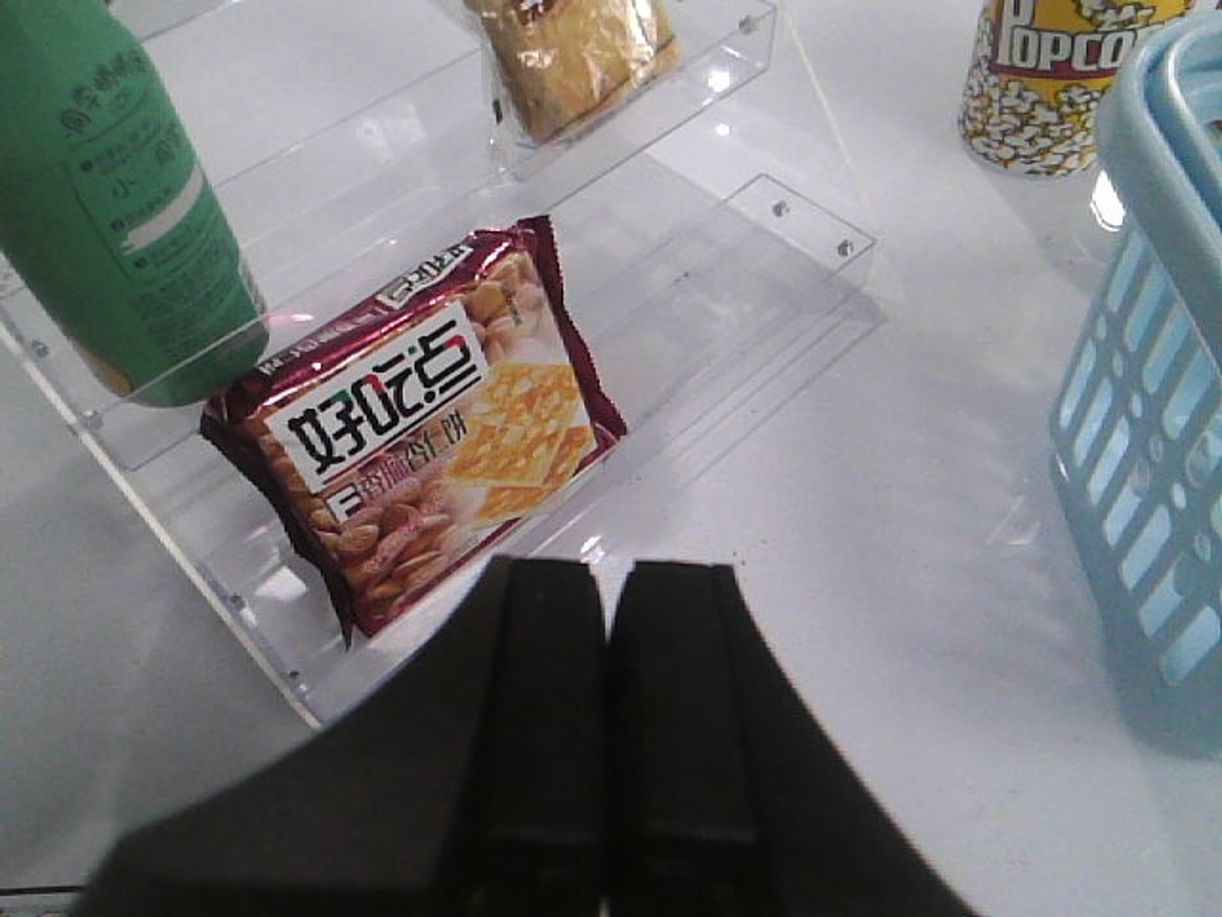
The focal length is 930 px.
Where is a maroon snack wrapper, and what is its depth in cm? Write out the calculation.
Pixel: (434, 415)
Edge pixels: (283, 522), (570, 320)
Size in pixels = √((570 - 283)² + (522 - 320)²) = 351 px
Real size ≈ 13.6 cm
Distance from the camera = focal length × real size / size in pixels = 930 × 13.6 / 351 = 36.0 cm
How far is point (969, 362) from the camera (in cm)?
47.3
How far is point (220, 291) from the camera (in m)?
0.33
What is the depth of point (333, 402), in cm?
32.3
